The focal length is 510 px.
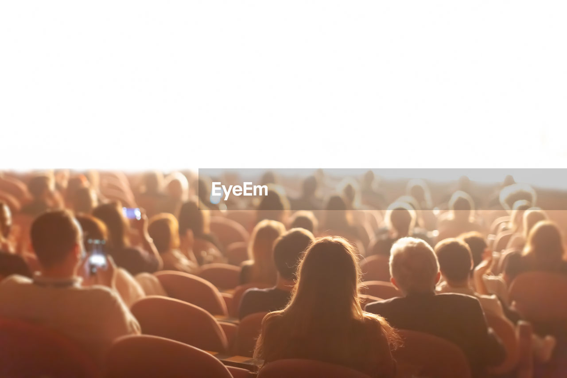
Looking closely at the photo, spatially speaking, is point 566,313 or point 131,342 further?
point 566,313

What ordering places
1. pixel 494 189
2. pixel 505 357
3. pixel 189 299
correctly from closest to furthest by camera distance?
1. pixel 505 357
2. pixel 189 299
3. pixel 494 189

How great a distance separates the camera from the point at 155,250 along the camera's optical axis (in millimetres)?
3549

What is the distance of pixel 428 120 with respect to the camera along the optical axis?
5684 mm

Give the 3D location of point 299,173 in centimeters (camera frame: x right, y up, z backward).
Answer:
(31, 30, -988)

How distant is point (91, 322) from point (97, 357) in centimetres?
16

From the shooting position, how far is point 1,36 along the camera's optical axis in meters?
6.21

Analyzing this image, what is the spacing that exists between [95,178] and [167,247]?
394cm

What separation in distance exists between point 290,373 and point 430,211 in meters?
4.38

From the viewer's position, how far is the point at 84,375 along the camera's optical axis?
192cm

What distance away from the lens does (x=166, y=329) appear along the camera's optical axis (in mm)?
2340

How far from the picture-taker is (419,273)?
7.48 ft

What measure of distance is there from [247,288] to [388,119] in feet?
10.9

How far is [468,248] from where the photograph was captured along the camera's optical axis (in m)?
2.58

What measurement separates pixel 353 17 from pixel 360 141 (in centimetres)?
149

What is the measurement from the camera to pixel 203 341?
230cm

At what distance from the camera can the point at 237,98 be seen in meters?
5.66

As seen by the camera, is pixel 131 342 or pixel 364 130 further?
pixel 364 130

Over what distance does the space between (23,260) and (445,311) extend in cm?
233

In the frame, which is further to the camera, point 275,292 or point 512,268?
point 512,268

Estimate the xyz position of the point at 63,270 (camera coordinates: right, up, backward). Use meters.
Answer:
(-0.98, -0.36, -2.28)

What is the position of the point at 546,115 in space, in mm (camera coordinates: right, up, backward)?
(3276, 909, -6387)

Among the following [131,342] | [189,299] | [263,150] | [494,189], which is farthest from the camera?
[494,189]
